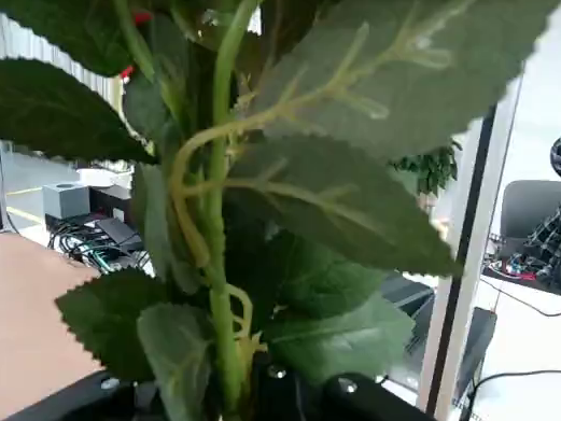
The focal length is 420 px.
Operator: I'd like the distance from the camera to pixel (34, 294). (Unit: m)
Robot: 0.822 m
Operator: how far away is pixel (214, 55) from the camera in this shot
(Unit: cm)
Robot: 8.3 cm
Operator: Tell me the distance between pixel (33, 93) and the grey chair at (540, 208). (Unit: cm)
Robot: 196.9 cm
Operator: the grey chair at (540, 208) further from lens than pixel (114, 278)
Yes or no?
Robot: Yes
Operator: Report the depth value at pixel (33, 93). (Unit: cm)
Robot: 7.8 cm
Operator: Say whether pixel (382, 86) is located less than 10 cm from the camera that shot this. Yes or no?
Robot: Yes
